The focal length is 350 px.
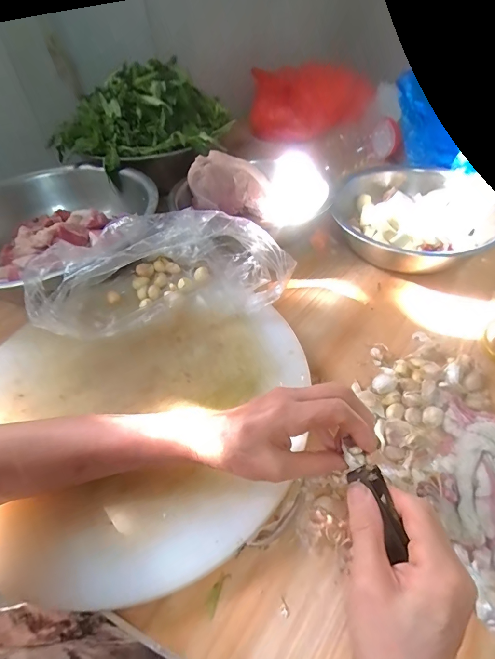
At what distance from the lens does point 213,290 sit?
0.495m

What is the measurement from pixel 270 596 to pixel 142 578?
0.114 metres

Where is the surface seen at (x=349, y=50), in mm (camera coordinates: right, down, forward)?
(246, -675, 842)

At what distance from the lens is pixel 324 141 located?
76.5 centimetres

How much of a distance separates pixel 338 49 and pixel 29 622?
1153 millimetres

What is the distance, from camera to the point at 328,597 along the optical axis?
0.304 metres

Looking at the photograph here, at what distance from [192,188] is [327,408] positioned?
1.740 feet

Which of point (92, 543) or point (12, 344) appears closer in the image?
point (92, 543)

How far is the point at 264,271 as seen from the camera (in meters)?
0.505

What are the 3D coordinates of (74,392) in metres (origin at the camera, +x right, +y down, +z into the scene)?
(-0.211, 0.077, 0.424)

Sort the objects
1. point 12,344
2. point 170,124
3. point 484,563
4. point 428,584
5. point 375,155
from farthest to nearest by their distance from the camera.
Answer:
point 375,155 → point 170,124 → point 12,344 → point 484,563 → point 428,584

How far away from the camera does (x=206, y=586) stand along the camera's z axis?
0.316 metres

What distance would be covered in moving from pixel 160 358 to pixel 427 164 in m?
0.603

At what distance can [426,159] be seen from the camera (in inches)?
25.42

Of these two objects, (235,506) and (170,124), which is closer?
(235,506)

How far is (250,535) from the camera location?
0.321 metres

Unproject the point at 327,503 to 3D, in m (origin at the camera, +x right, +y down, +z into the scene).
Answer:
(0.079, 0.172, 0.344)

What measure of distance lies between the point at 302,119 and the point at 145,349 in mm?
810

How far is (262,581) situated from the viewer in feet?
1.032

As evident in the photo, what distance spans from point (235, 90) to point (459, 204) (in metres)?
0.621

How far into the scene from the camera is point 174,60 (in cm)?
63.4

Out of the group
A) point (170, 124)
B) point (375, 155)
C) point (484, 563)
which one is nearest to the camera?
point (484, 563)

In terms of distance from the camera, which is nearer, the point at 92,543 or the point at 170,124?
the point at 92,543
